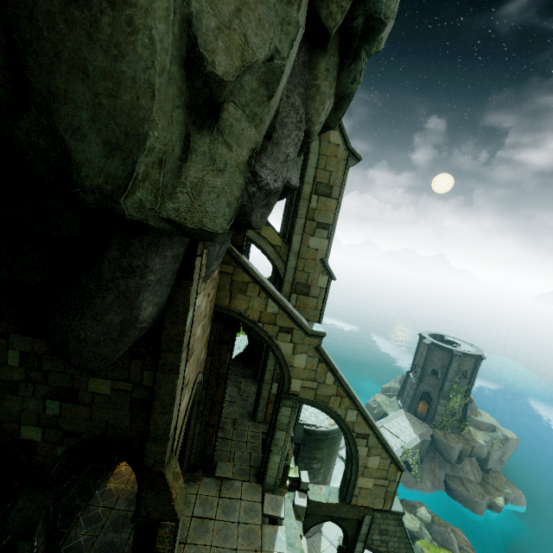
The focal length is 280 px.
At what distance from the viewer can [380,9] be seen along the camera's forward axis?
659 cm

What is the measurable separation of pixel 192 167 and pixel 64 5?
226 cm

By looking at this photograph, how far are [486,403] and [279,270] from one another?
85.5m

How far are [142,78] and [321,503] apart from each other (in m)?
16.1

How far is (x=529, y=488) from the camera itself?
4541 cm

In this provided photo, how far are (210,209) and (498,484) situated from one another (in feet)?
147

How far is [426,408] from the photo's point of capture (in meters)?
37.4

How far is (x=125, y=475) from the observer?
11.6 meters

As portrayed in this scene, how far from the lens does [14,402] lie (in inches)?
273

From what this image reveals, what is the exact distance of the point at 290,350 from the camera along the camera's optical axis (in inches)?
443

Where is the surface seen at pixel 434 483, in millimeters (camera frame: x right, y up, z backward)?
(17555, -23038, -30781)

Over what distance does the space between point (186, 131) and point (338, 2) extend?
4.72m

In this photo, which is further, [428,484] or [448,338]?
[448,338]

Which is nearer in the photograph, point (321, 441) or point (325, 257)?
point (325, 257)

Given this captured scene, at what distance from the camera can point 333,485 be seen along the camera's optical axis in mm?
22625

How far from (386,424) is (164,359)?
33.1m

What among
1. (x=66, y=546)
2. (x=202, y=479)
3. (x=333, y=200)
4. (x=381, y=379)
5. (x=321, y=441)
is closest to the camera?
(x=66, y=546)

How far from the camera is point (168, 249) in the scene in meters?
5.79

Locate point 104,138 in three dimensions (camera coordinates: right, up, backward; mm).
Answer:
(-2530, 2023, -4059)

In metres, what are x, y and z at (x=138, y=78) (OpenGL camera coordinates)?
(-1.85, 2.67, -3.72)

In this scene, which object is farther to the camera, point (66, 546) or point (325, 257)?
point (325, 257)

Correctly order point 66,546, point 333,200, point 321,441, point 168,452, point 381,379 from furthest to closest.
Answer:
point 381,379
point 321,441
point 333,200
point 66,546
point 168,452

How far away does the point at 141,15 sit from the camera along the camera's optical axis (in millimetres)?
3436
